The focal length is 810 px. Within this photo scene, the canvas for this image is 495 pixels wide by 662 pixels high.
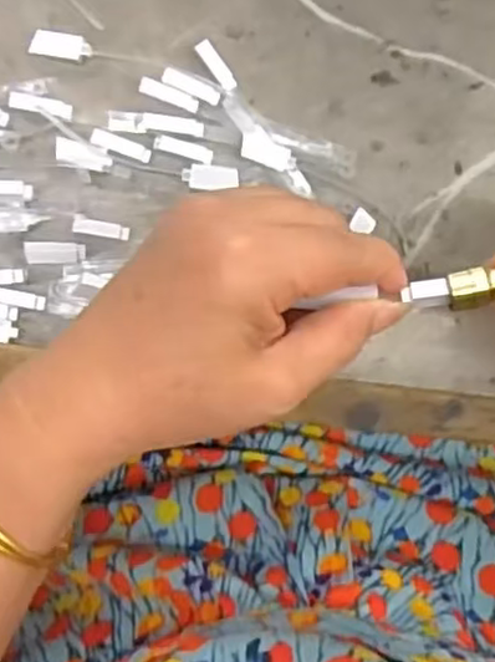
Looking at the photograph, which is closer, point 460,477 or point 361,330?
point 361,330

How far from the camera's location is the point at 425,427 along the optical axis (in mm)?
332

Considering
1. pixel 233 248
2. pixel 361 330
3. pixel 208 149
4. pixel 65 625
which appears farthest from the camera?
pixel 65 625

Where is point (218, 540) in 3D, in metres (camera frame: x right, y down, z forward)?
(-0.014, 0.098, 0.387)

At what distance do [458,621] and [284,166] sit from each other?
21.4 centimetres

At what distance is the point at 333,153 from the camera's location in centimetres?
34.4

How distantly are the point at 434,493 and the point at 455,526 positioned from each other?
19 millimetres

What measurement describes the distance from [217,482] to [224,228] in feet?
0.661

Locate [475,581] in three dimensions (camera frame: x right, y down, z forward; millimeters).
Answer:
(109, 119, 389)

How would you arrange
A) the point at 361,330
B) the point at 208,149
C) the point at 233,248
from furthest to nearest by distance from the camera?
the point at 208,149 → the point at 361,330 → the point at 233,248

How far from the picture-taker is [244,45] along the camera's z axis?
0.347 meters

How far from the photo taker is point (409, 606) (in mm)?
360

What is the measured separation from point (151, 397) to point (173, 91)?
0.513 feet

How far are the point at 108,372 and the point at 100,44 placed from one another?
0.171 metres

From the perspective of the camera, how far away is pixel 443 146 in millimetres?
351

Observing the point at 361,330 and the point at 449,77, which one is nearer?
the point at 361,330

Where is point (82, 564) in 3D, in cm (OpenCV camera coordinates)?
(-7.6, 10.8, 38.2)

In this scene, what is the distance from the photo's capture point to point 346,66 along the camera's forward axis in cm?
35.0

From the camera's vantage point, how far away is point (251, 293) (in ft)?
0.751

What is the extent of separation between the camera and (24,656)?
0.369 metres

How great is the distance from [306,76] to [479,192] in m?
0.092

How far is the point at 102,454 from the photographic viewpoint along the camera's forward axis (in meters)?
0.247
